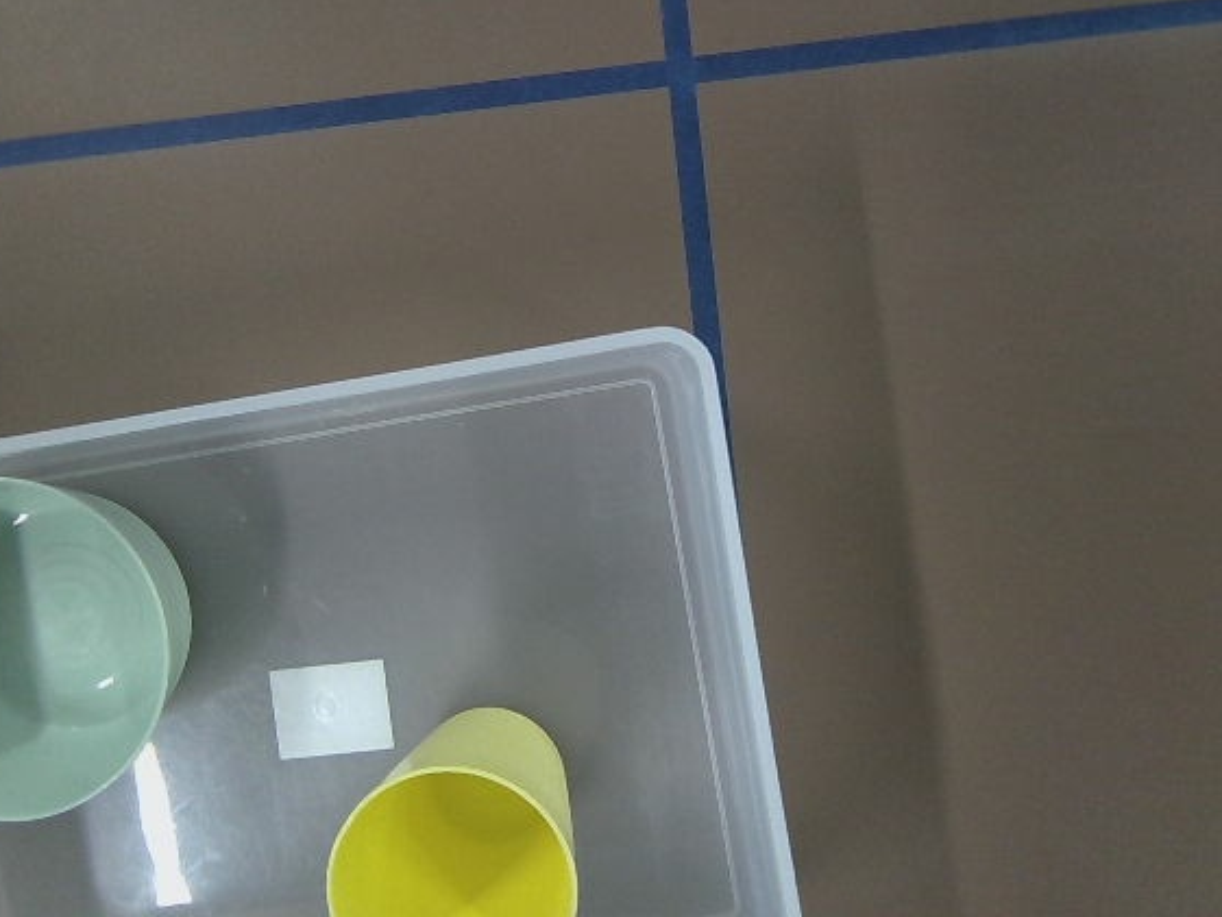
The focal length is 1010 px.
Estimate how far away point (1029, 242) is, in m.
0.373
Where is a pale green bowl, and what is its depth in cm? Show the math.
Pixel: (44, 624)
Endpoints: (44, 486), (44, 815)
Size in pixels = 815 - 486 = 329 px
True size ≈ 11.9 cm
Distance = focal length * true size / size in pixels = 1010 * 11.9 / 329 = 36.5 cm
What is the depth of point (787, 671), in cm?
38.3
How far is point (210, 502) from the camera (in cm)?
38.8
